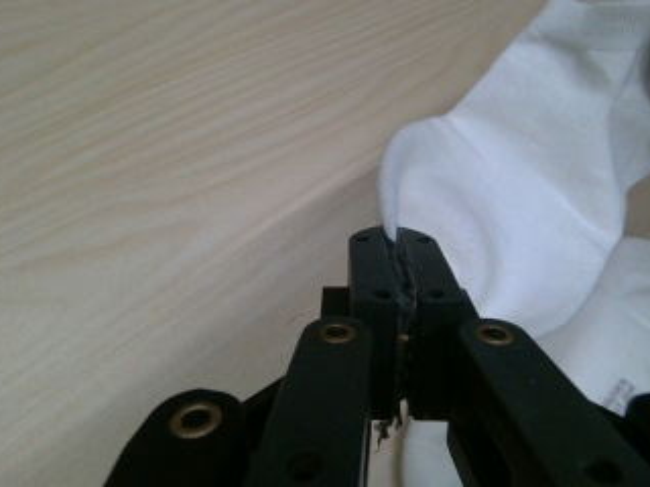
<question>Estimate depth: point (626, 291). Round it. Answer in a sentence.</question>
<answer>I'd say 8 inches.</answer>
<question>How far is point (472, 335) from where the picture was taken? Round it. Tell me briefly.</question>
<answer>Close to 3 inches.</answer>
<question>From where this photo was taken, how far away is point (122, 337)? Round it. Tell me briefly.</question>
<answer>Around 7 inches.</answer>
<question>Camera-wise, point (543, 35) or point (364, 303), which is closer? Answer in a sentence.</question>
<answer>It looks like point (364, 303) is nearer.</answer>
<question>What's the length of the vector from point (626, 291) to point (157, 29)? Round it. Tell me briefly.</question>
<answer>11 inches</answer>
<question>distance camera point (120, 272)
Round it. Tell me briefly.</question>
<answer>Maybe 7 inches.</answer>
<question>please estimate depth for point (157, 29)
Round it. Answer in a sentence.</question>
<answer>It's about 10 inches away.</answer>
